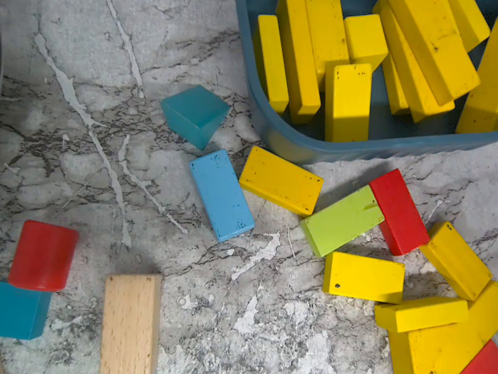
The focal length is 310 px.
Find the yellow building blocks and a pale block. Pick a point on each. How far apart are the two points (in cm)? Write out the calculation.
Yellow building blocks: pixel (364, 277), depth ≈ 22.9 cm
Pale block: pixel (129, 328), depth ≈ 18.3 cm
Gap in the image plane ≈ 15.5 cm
Depth gap = 22.9 - 18.3 = 4.6 cm
Total distance = sqrt(gap in the image plane^2 + depth gap^2) = sqrt(15.5^2 + 4.6^2) = 16.2 cm
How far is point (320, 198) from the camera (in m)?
0.243
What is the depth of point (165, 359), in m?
0.212
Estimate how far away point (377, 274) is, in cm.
23.1
